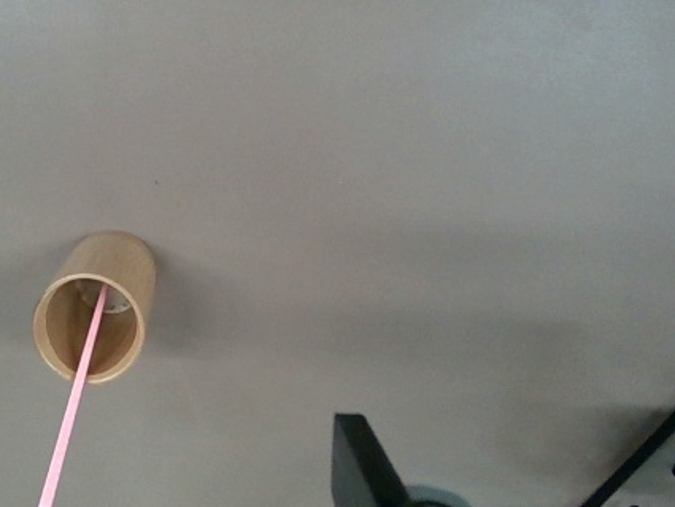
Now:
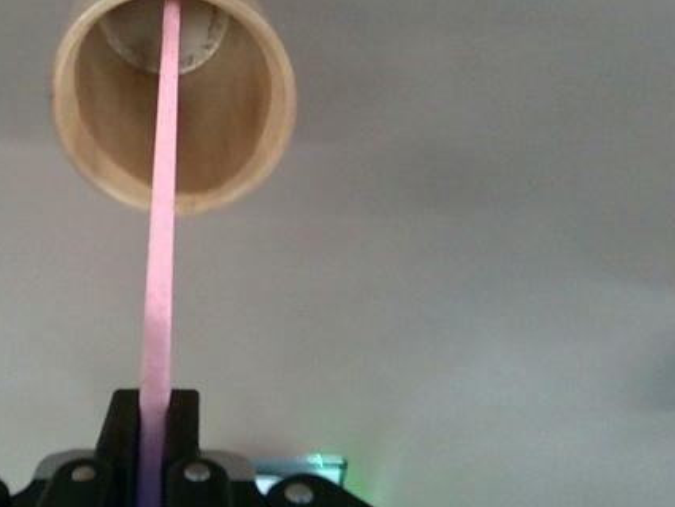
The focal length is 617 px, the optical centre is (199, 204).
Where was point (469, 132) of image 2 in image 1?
[287, 351]
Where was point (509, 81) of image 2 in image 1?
[306, 320]
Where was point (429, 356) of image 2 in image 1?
out of view
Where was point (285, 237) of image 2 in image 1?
[174, 416]
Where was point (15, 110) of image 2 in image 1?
[10, 319]
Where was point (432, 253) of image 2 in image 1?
[277, 436]
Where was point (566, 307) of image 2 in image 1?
hidden
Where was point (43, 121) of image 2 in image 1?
[26, 327]
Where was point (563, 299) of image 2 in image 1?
hidden
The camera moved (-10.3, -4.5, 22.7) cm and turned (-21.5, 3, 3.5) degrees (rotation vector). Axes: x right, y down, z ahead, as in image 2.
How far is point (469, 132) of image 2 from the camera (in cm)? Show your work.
In image 1: (287, 351)
Lens distortion: small
Corrected for the turn = (287, 351) rotated by (21.5, -3, -3.5) degrees = (254, 112)
Shift in x = 254 - 469 = -215 px
Pixels from centre = 254 - 199 = 55 px
Depth = (focal length × move right - pixels from centre × move ahead) / shift = (617 × (-10.3) - 55 × 22.7) / (-215) = (-6355.1 - 1248.5) / (-215) = -7603.6 / (-215) = 35.4 cm
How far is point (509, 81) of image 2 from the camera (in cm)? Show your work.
In image 1: (306, 320)
Lens distortion: small
Corrected for the turn = (306, 320) rotated by (21.5, -3, -3.5) degrees = (273, 80)
Shift in x = 273 - 509 = -236 px
Pixels from centre = 273 - 199 = 74 px
Depth = (focal length × move right - pixels from centre × move ahead) / shift = (617 × (-10.3) - 74 × 22.7) / (-236) = (-6355.1 - 1679.8) / (-236) = -8034.9 / (-236) = 34.0 cm
